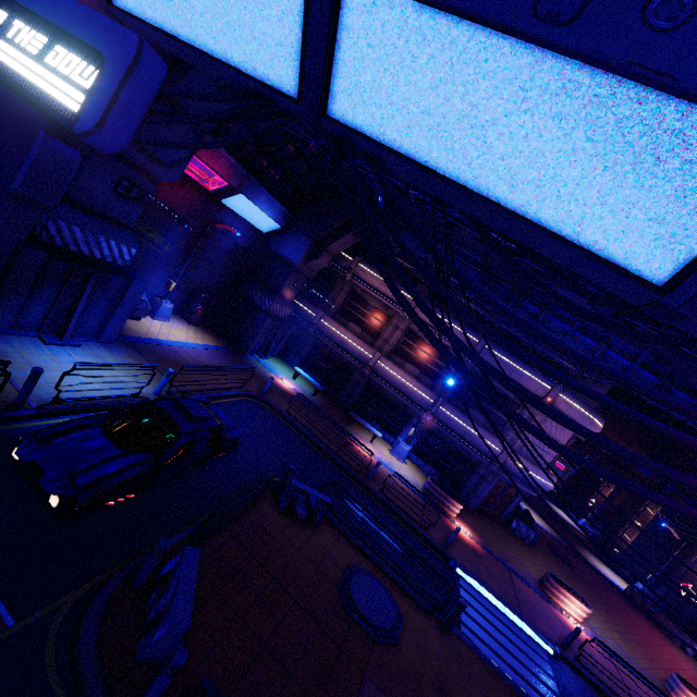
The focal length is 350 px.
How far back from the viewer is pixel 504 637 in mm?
12445

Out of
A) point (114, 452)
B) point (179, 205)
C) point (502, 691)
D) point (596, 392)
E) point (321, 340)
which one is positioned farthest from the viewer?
point (321, 340)

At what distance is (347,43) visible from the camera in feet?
13.6

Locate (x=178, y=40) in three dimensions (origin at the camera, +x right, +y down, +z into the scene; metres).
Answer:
(-2.73, -4.93, 5.59)

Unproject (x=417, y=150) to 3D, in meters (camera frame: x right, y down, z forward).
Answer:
(0.86, -2.45, 4.33)

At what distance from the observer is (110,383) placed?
11.2 m

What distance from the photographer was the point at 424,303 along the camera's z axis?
14.4 ft

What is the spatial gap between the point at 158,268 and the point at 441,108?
1752 cm

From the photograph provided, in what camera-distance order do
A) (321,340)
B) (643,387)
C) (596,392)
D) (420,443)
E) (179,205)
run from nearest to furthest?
(643,387) < (596,392) < (179,205) < (420,443) < (321,340)

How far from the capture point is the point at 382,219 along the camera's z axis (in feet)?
16.1

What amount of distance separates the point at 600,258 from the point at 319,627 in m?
9.15

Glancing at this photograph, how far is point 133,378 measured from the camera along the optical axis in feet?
40.0

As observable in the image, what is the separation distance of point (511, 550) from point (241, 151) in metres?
25.6

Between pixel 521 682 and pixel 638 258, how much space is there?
13.7 metres

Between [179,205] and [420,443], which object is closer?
[179,205]

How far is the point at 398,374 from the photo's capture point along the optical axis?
2292 centimetres

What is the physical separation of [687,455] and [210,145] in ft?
105

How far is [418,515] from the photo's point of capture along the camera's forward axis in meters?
15.7

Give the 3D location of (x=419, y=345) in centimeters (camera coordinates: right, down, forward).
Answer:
(489, -19, 2389)

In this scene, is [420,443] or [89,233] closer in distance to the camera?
[89,233]

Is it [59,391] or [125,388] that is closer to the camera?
[59,391]

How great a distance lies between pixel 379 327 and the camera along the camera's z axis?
2478 cm

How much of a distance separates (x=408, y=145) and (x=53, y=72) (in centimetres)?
353
